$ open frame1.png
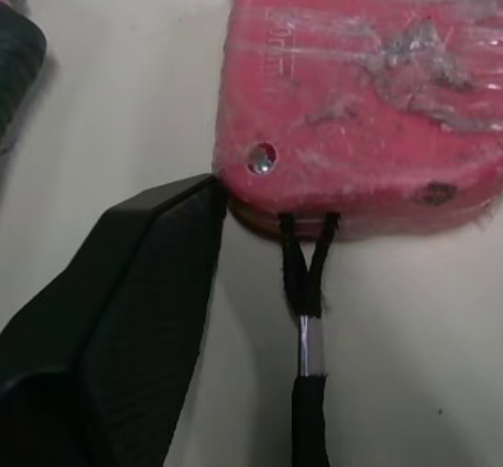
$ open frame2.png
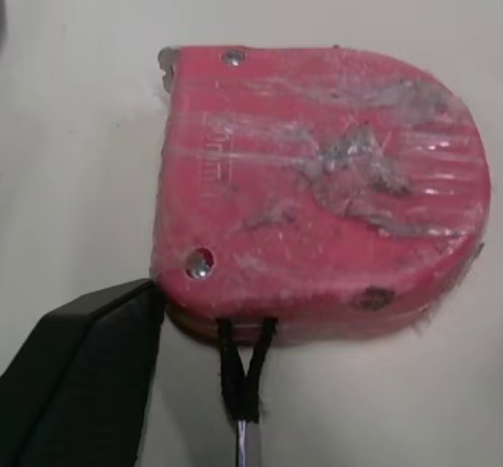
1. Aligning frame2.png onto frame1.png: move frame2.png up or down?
up
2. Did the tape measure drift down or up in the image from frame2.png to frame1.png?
up
